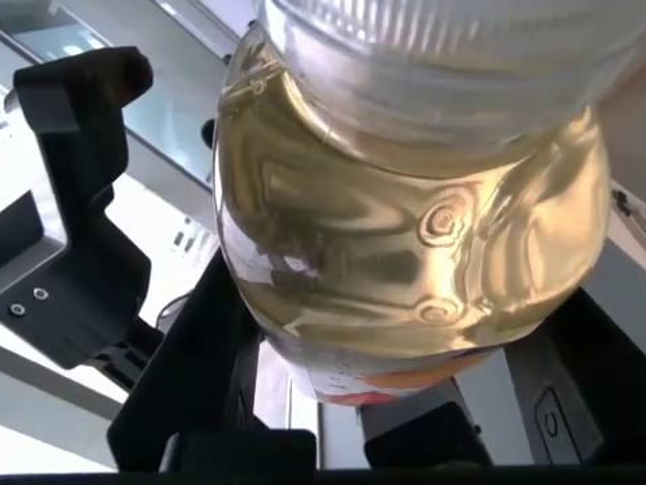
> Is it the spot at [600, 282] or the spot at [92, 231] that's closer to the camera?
spot at [92, 231]
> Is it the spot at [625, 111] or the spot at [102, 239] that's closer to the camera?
spot at [102, 239]
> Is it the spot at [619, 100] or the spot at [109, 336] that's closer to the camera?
spot at [109, 336]
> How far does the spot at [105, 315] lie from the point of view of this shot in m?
0.291
